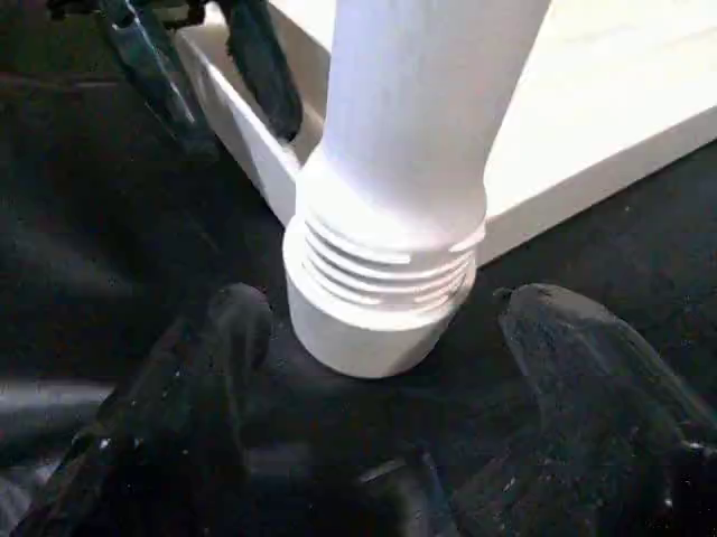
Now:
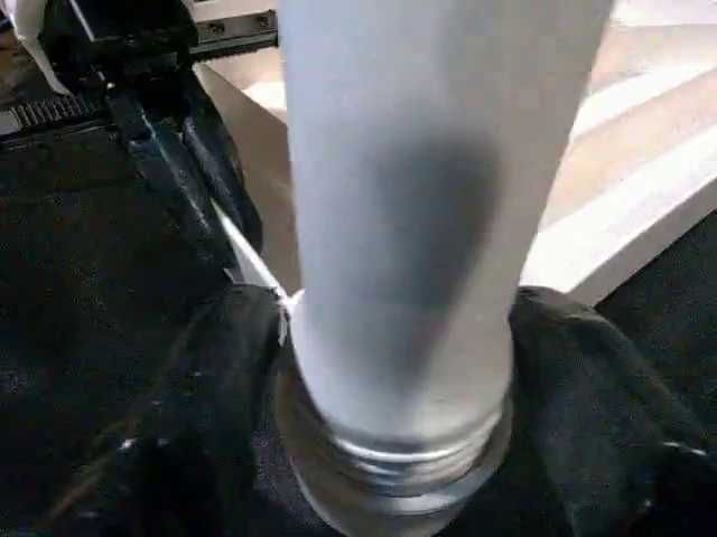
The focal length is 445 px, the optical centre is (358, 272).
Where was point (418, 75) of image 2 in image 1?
out of view
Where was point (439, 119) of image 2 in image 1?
out of view
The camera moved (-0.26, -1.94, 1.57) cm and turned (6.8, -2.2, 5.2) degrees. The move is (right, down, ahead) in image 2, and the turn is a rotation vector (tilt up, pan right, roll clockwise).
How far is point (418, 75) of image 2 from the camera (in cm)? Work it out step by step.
Match in image 1: out of view, so can't triangulate
Depth by eye ≈ 4.8 cm
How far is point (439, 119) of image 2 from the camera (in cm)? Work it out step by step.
Match in image 1: out of view, so can't triangulate
Depth by eye ≈ 5.1 cm
